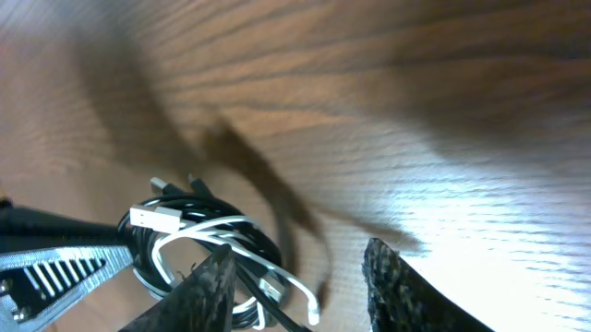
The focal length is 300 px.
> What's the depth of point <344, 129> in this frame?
0.145 m
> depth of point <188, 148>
0.222 m
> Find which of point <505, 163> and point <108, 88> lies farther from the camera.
point <108, 88>
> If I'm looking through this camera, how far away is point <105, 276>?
0.181 m
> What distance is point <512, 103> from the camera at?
0.105 m
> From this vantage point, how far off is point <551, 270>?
0.111 m
